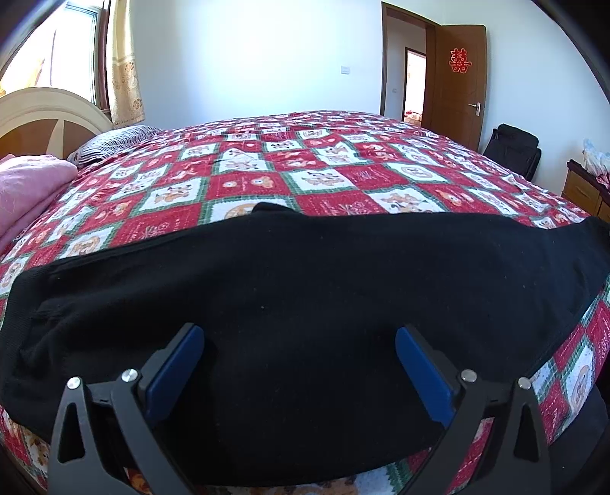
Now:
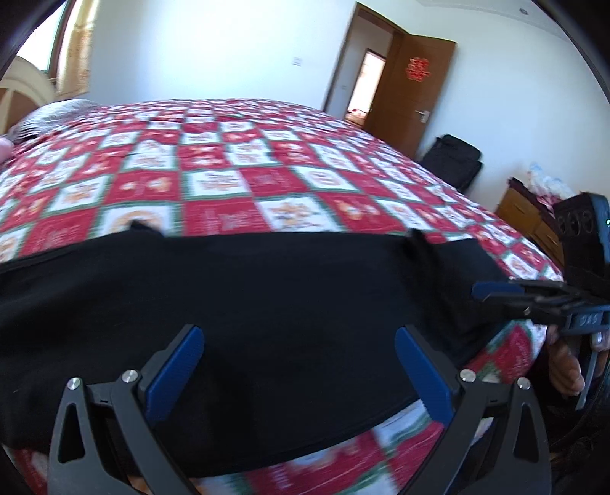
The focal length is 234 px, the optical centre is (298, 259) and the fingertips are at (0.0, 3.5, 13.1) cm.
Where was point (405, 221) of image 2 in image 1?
[497, 207]
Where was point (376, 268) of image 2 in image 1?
[499, 245]
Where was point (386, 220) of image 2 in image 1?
[482, 206]
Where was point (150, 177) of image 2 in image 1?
[248, 177]
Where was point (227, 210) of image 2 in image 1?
[342, 201]
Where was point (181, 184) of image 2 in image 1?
[285, 182]
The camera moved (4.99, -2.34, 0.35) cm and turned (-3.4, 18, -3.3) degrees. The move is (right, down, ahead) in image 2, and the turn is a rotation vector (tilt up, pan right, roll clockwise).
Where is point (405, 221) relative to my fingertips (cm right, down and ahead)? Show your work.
Match in image 1: (497, 207)
Lens distortion: too large to triangulate
Depth by eye ≈ 31.5 cm
Right of the camera ≈ 15.9 cm
Down from the camera ≈ -5.7 cm
From the fingertips = (right, down, depth) − fingertips = (15.9, -5.7, 31.5) − (0.0, 3.5, 13.1) = (15.9, -9.2, 18.4) cm
Would the fingertips close on that exact spot? no
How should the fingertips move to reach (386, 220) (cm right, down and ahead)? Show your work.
Match in image 1: (482, 206)
Lens distortion: too large to triangulate
Depth by eye ≈ 29.4 cm
Right of the camera ≈ 11.8 cm
Down from the camera ≈ -5.3 cm
From the fingertips = (right, down, depth) − fingertips = (11.8, -5.3, 29.4) − (0.0, 3.5, 13.1) = (11.8, -8.8, 16.3) cm
Would the fingertips close on that exact spot? no
